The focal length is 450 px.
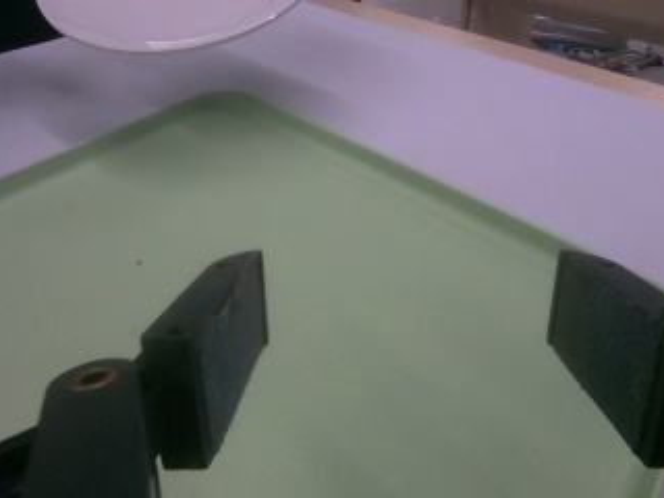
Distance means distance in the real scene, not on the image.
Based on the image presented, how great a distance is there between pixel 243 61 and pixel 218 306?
1.397 ft

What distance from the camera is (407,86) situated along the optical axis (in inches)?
16.19

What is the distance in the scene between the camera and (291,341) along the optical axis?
0.234m

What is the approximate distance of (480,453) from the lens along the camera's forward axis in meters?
0.190

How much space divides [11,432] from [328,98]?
1.033 ft

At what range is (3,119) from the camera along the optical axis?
39.7 centimetres

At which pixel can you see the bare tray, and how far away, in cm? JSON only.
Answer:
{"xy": [366, 270], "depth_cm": 26.3}

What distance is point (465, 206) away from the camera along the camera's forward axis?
288 mm

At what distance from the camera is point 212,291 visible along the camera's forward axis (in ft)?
0.266

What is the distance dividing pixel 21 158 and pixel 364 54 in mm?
312

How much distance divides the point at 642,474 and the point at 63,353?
273 mm

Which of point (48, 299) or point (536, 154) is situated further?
point (536, 154)

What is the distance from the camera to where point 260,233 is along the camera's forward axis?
288 mm

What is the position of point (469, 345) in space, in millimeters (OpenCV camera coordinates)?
(71, 49, 226)

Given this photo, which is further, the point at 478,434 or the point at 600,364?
the point at 478,434

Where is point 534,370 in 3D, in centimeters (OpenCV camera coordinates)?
(10.0, 6.0, 21.4)

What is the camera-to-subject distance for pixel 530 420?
198mm

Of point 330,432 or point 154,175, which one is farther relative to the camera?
point 154,175

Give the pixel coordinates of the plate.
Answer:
[162,19]
